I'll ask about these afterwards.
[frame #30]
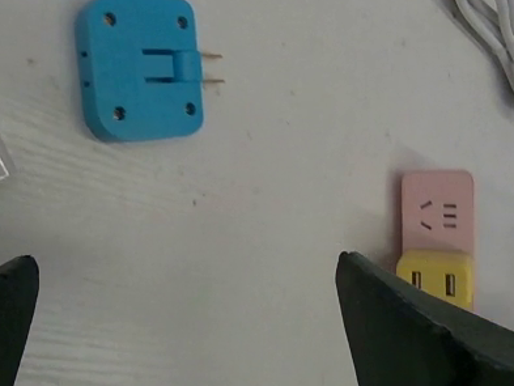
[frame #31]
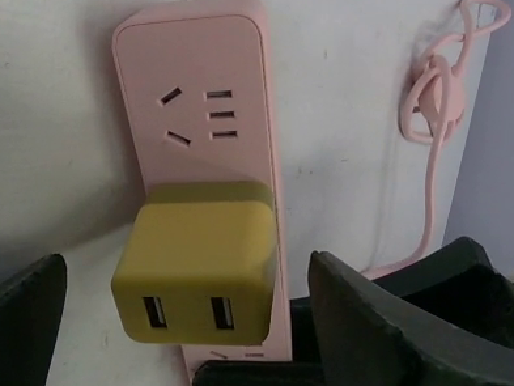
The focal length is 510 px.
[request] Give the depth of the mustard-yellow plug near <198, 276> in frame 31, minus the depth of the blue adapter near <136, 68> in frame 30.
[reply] -9.4 cm
